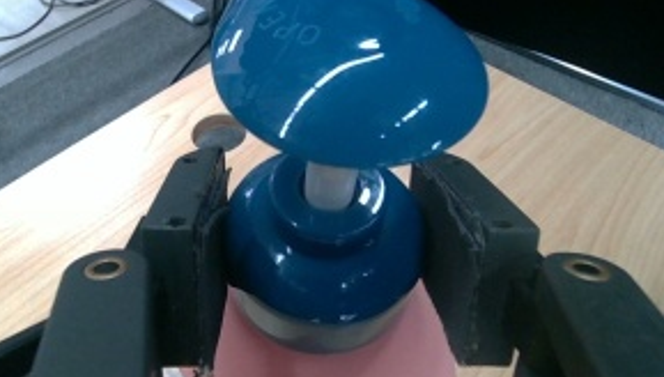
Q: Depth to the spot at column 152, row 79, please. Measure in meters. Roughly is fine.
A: About 1.47 meters.
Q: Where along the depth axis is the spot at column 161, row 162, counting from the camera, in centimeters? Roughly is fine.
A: Close to 42 centimeters.
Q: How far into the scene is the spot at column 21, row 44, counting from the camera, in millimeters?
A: I'd say 1551 millimeters.
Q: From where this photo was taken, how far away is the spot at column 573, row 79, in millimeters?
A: Close to 1499 millimeters.
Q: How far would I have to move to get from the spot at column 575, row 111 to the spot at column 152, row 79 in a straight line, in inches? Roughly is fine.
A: Approximately 51 inches.
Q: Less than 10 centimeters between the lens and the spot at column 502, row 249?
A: Yes
